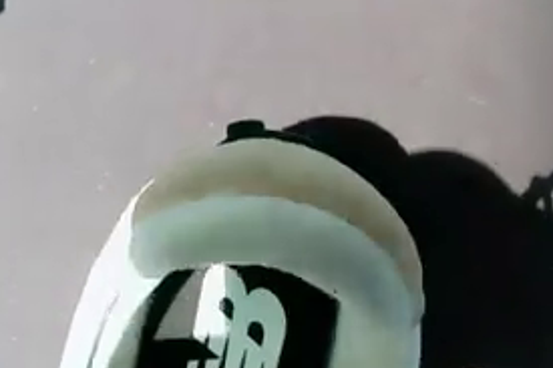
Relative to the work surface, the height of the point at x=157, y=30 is 0 inches.
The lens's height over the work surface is 7 inches.
